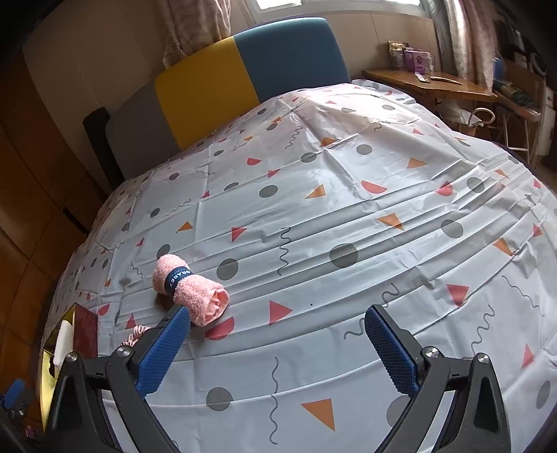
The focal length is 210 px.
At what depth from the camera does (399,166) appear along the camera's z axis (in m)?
0.27

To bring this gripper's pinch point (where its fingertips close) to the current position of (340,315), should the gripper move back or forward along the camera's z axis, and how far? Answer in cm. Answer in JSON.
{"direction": "forward", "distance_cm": 5.4}

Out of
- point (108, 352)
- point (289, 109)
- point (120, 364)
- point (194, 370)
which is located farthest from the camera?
point (289, 109)

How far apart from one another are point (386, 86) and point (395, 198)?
582 mm

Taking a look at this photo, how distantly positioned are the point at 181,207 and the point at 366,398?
0.43m

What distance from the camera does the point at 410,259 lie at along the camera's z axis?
189 mm

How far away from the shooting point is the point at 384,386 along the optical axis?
5.07 inches

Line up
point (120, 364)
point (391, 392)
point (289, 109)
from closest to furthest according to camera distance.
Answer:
point (120, 364) → point (391, 392) → point (289, 109)

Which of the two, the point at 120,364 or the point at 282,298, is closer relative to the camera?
the point at 120,364

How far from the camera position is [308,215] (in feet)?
0.89

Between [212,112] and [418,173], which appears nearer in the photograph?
[418,173]

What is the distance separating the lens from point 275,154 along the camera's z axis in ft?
1.30

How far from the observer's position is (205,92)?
640 mm

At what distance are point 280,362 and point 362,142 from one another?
349 mm

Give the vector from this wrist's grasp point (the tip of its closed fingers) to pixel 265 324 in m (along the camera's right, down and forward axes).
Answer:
(-0.013, 0.043, 0.070)

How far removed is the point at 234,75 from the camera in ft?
1.99

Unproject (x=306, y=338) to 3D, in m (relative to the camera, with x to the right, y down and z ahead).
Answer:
(0.027, 0.086, 0.179)

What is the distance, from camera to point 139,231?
404 mm

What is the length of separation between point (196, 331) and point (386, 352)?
20.0 centimetres

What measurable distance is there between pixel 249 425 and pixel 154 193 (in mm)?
538

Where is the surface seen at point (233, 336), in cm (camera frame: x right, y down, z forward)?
(-4.5, 9.5, 20.0)

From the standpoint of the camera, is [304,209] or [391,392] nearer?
[391,392]

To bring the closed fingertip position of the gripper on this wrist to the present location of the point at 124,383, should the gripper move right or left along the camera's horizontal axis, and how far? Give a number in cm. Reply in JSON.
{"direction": "left", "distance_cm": 5.0}

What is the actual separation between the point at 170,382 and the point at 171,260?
0.15 m

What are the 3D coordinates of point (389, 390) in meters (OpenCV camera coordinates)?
(0.092, 0.119, 0.125)

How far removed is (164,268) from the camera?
0.779ft

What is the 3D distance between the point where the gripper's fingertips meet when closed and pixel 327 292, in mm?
87
